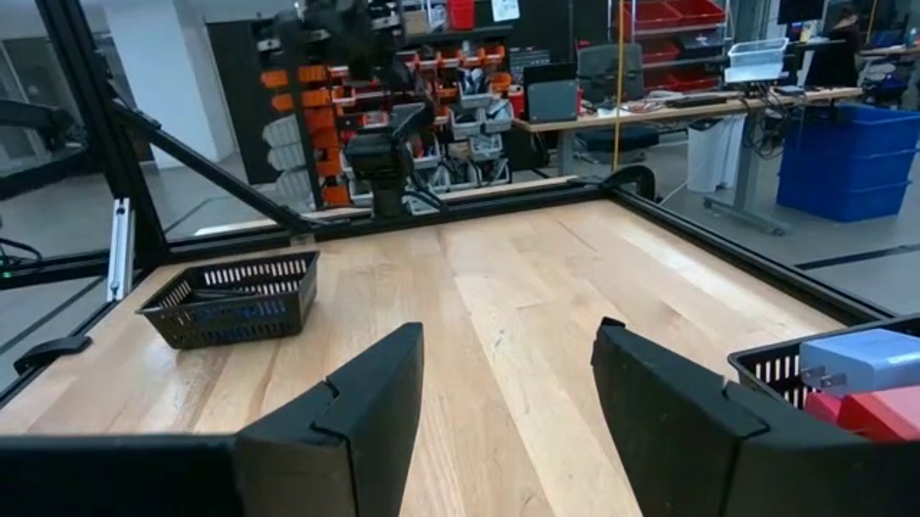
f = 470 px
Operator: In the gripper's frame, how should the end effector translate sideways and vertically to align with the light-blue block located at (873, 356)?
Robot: Move 21.6 centimetres right and 8.3 centimetres down.
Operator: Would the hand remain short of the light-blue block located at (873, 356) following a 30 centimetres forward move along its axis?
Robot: No.
